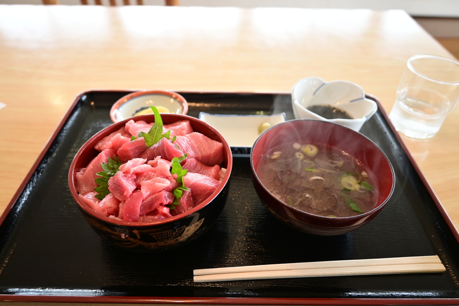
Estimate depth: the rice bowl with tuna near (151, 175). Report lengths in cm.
29.2 cm.
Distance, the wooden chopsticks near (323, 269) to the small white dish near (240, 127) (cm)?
20.4 cm.
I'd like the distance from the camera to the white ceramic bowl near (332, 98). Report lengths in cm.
45.3 cm.
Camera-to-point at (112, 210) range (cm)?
28.2 cm.
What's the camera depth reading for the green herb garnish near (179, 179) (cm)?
29.4 cm.
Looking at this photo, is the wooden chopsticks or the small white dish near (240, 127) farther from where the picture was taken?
The small white dish.
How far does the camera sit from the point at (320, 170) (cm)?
35.3 cm.
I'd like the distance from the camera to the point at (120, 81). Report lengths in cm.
54.1 cm.
